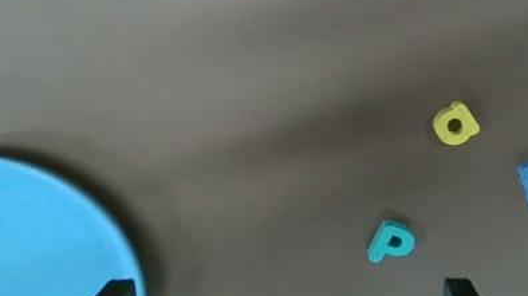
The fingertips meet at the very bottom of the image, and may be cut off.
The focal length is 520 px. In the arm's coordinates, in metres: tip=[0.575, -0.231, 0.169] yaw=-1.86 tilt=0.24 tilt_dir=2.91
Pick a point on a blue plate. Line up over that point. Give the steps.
Blue plate: at (3, 249)
Going straight down, the gripper lands at: (303, 104)
Gap right in the image ≈ -0.208 m
Gap up in the image ≈ -0.098 m
Image right, in the arm's axes = (cos(yaw), sin(yaw)) = (cos(-1.86), sin(-1.86)) = (-0.285, -0.958)
Image up, in the arm's axes = (-sin(yaw), cos(yaw)) = (0.958, -0.285)
Move = gap right × image right + gap up × image up = -0.208 × (-0.285, -0.958) + (-0.098) × (0.958, -0.285) = (-0.035, 0.227) m
Target = tip + move = (0.575, -0.231) + (-0.035, 0.227) = (0.540, -0.004) m
Length of the move = √((-0.035)² + 0.227²) = 0.230 m
Lined up before moving (within 0.02 m)? 0.230 ≥ 0.02, so no
